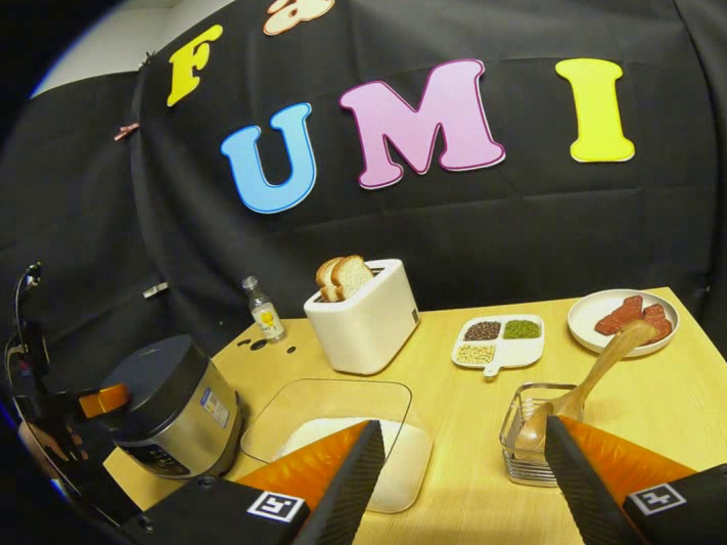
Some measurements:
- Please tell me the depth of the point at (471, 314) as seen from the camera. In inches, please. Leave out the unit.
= 27.2
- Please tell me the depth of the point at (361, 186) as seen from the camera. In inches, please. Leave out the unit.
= 32.1
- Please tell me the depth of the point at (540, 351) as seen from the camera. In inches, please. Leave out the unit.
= 18.0
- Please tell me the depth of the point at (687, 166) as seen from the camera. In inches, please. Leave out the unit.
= 18.0
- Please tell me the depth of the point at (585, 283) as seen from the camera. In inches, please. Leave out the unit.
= 26.6
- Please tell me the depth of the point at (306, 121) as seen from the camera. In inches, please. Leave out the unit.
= 32.0
